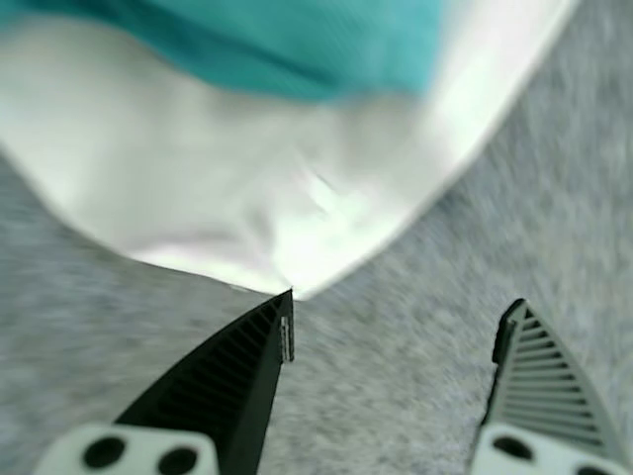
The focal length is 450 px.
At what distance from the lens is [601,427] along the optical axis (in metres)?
0.079

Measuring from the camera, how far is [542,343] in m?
0.102

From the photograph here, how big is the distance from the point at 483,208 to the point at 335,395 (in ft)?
0.249

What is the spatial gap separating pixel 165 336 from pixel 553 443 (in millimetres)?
103

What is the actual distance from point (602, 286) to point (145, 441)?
0.458 feet

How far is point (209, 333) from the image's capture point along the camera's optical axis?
5.37 inches

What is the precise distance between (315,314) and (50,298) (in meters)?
0.076

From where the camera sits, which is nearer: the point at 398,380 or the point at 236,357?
the point at 236,357

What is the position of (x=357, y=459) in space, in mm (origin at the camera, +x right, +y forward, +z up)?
(17, 159, -79)

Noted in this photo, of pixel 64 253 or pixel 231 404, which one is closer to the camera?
pixel 231 404

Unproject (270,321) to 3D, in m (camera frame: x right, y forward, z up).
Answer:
(-0.010, 0.117, -0.023)

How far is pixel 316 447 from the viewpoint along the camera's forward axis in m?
0.156

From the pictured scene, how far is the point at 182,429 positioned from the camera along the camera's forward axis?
8.0cm

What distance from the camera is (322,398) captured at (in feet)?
0.490

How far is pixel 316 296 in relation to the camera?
0.139 metres

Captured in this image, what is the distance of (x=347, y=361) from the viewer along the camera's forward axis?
5.77 inches
